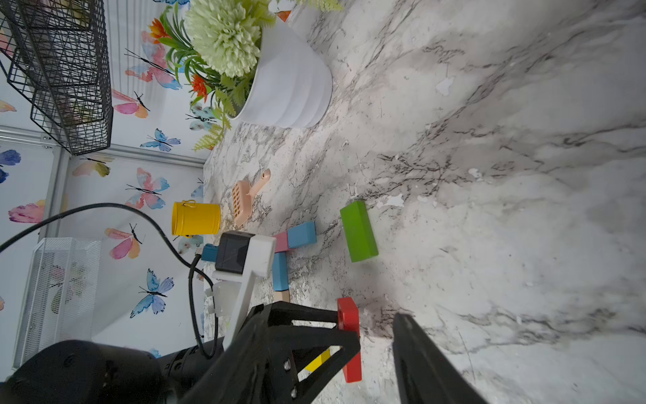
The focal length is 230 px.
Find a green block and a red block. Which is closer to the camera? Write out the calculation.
Green block: at (360, 237), depth ≈ 25.0 cm
Red block: at (348, 310), depth ≈ 19.4 cm
Comparison: 19.4 < 25.0
Closer to the camera: red block
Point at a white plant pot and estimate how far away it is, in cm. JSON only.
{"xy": [288, 100], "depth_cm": 27.5}
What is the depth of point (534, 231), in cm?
15.3
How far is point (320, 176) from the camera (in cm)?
33.2
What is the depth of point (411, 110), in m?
0.227
